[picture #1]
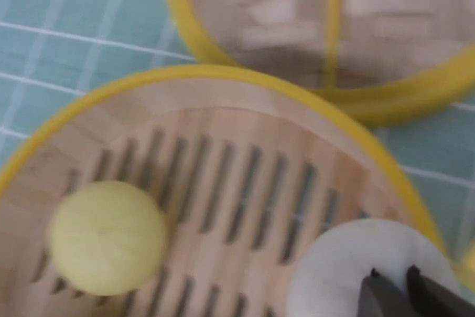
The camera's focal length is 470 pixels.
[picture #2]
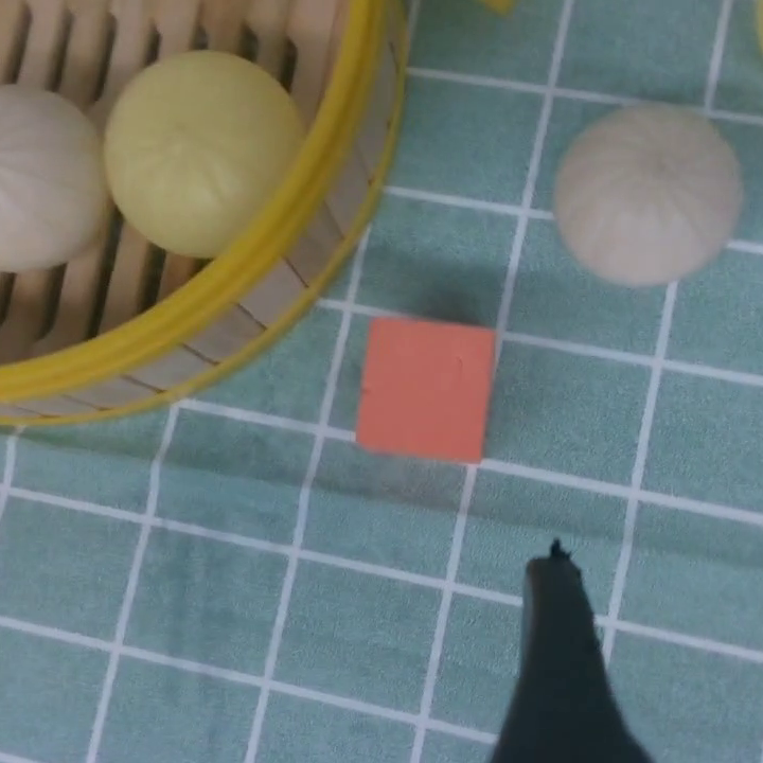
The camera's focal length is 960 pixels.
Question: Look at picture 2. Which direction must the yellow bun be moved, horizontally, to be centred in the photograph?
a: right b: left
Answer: a

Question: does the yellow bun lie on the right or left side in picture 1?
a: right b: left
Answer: b

